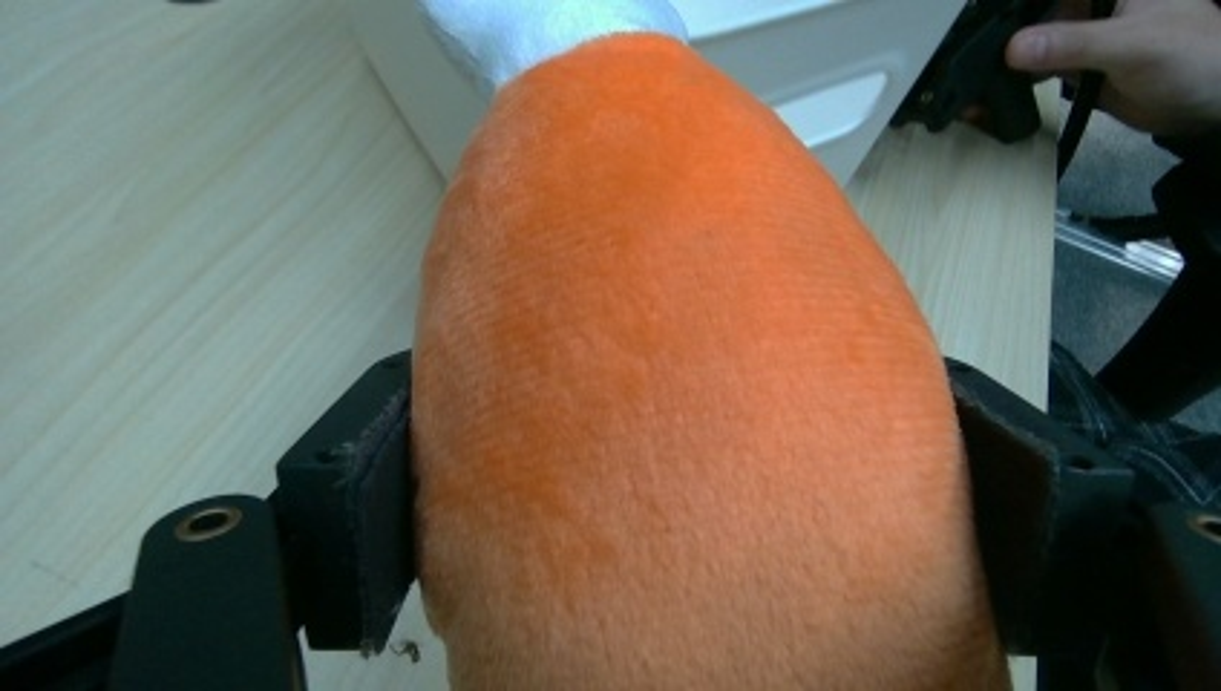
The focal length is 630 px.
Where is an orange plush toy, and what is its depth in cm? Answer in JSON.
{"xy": [692, 508], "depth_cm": 6.0}
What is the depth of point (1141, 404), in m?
0.45
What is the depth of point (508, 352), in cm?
6.9
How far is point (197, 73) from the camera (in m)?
0.33
